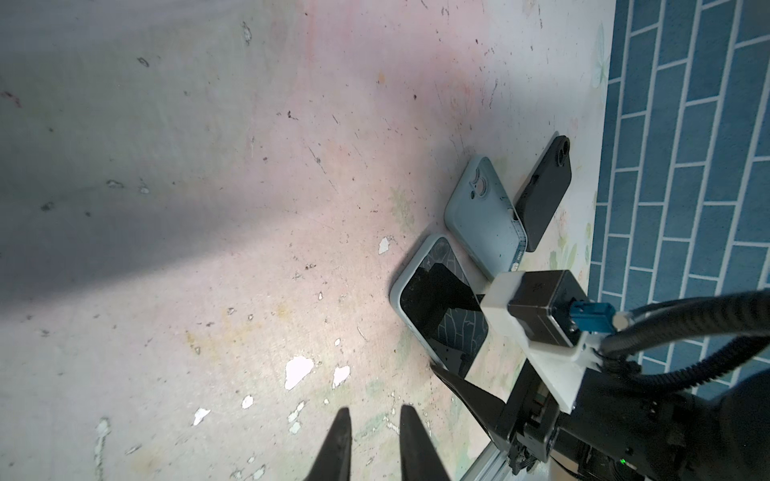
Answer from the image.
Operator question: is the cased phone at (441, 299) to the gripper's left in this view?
nope

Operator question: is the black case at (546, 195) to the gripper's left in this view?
nope

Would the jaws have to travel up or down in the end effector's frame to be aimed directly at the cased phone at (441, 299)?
down

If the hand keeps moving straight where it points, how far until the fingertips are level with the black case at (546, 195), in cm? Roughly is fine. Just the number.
29

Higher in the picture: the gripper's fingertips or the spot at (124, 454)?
the gripper's fingertips

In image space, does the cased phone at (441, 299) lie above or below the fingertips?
above

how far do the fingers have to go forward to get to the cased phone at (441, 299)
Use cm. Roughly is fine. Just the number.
14

